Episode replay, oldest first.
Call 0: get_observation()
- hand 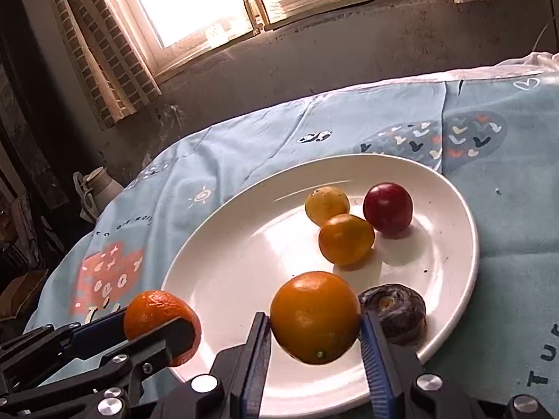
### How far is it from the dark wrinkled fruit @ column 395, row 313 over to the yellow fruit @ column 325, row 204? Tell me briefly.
It's about 12 cm.

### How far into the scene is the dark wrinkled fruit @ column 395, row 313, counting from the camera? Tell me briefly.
About 18 cm.

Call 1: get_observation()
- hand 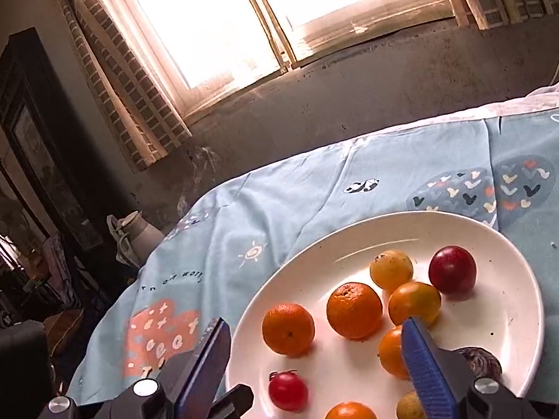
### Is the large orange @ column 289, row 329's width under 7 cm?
Yes.

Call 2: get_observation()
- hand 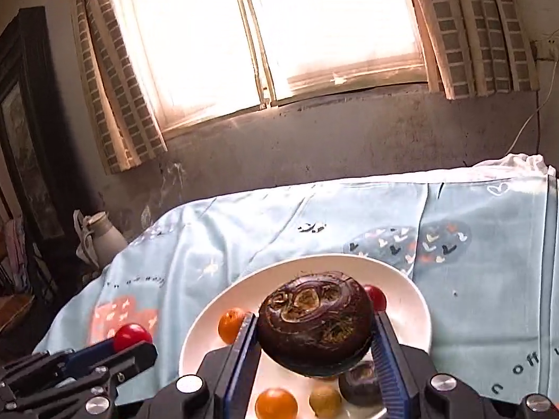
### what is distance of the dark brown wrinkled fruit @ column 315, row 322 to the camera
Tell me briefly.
About 11 cm.

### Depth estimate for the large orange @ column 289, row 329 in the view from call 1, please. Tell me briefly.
It's about 27 cm away.

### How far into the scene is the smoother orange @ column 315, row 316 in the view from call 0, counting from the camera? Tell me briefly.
The smoother orange @ column 315, row 316 in the view from call 0 sits about 11 cm away.

